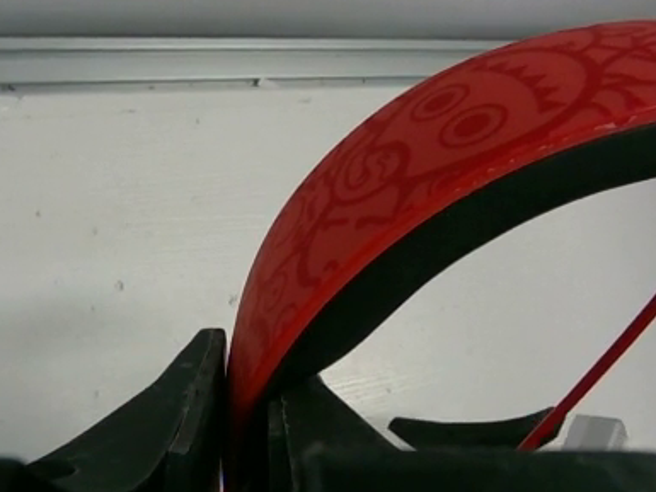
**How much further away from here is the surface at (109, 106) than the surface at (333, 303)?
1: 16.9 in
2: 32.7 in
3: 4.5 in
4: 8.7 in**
1

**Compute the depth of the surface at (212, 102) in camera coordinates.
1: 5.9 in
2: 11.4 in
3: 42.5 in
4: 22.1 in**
4

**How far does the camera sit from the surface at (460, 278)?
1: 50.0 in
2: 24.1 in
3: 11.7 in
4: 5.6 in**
2

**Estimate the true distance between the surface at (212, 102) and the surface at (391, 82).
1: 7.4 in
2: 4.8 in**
1

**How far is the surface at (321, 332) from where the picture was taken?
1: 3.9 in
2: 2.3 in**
1

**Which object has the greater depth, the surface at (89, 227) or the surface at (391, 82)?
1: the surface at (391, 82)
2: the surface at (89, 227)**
1

